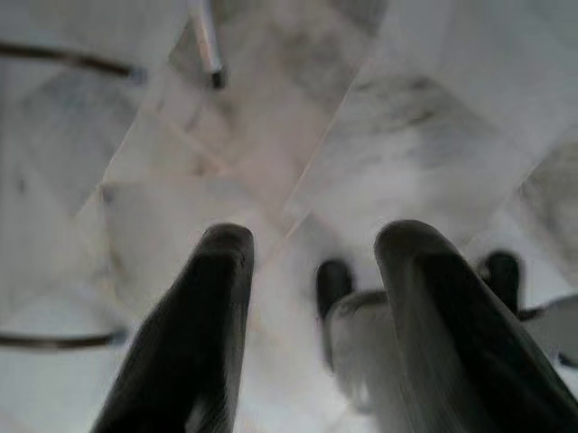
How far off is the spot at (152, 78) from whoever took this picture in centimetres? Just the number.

65.2

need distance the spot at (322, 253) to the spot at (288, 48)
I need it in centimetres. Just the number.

36.3

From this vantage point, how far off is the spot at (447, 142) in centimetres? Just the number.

62.5

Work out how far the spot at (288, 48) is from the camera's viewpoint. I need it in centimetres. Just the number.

64.0

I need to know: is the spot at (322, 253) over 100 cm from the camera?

No.

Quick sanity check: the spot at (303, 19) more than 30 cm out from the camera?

Yes.

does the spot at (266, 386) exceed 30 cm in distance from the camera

Yes.

